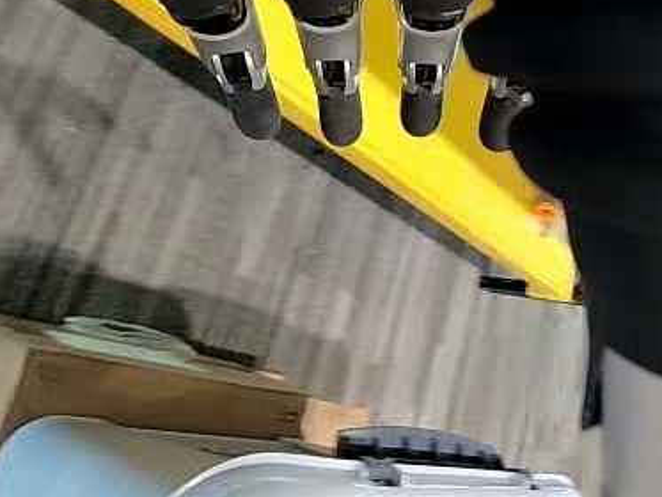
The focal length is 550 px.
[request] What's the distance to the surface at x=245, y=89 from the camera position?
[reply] It's roughly 16.0 centimetres from the lens.
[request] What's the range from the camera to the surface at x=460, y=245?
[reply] It's about 109.6 centimetres away.
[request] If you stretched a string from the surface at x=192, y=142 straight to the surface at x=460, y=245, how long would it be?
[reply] About 59.5 centimetres apart.
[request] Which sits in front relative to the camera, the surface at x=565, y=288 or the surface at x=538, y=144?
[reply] The surface at x=538, y=144 is closer.
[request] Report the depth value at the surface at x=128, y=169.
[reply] Maybe 65.8 centimetres.
